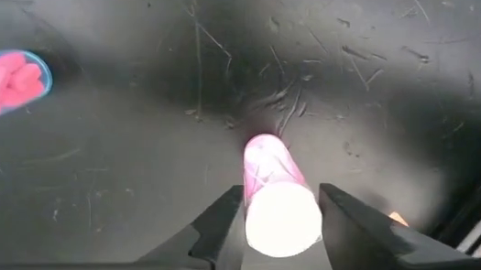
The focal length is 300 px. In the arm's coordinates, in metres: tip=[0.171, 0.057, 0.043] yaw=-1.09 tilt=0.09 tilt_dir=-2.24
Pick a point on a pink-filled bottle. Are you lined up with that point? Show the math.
Pink-filled bottle: at (284, 216)
Spot straight below the gripper: (288, 198)
Offset right in the image ≈ -0.003 m
Offset up in the image ≈ 0.006 m (measured in the arm's xy plane; from this camera angle, the point appears below the landing spot)
Image right, in the arm's axes = (cos(yaw), sin(yaw)) = (cos(-1.09), sin(-1.09)) = (0.462, -0.887)
Image up, in the arm's axes = (-sin(yaw), cos(yaw)) = (0.887, 0.462)
Move = offset right * image right + offset up * image up = -0.003 * (0.462, -0.887) + 0.006 * (0.887, 0.462) = (0.004, 0.005) m
New position = tip + move = (0.171, 0.057) + (0.004, 0.005) = (0.175, 0.062) m
Length of the move = sqrt(0.004^2 + 0.005^2) = 0.006 m
Lined up (within 0.02 m)? 0.006 < 0.02, so yes
